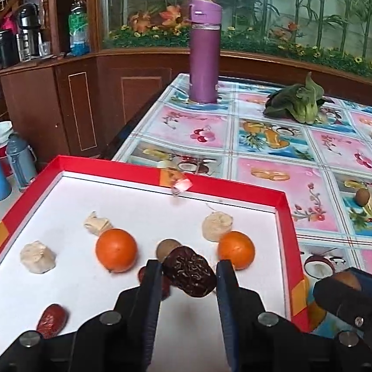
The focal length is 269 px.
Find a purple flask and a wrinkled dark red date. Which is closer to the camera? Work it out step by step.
Purple flask: pixel (204, 51), depth: about 47.7 cm
Wrinkled dark red date: pixel (190, 278), depth: about 11.7 cm
Comparison: 11.7 < 47.7
Closer: wrinkled dark red date
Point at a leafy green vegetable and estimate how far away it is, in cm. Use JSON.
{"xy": [297, 101], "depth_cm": 46.5}
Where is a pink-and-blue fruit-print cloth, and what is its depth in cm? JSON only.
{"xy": [342, 158], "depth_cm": 39.7}
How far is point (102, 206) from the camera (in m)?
0.27
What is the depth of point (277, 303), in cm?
20.1
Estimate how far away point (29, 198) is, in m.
0.24
